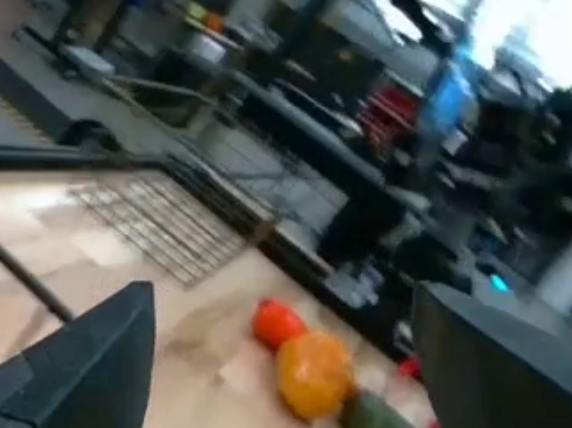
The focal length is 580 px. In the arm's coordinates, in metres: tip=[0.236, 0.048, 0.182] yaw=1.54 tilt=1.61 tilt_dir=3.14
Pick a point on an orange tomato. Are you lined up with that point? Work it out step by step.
Orange tomato: pixel (313, 359)
Going straight down, the gripper lands: below the image
Offset right in the image ≈ 0.167 m
Offset up in the image ≈ 0.322 m
Image right, in the arm's axes = (cos(yaw), sin(yaw)) = (cos(1.54), sin(1.54)) = (0.031, 1.000)
Image up, in the arm's axes = (-sin(yaw), cos(yaw)) = (-1.000, 0.031)
Move = offset right · image right + offset up · image up = 0.167 · (0.031, 1.000) + 0.322 · (-1.000, 0.031) = (-0.317, 0.177) m
New position = tip + move = (0.236, 0.048) + (-0.317, 0.177) = (-0.081, 0.225) m
Length of the move = √((-0.317)² + 0.177²) = 0.363 m
Lined up (within 0.02 m)? 0.363 ≥ 0.02, so no
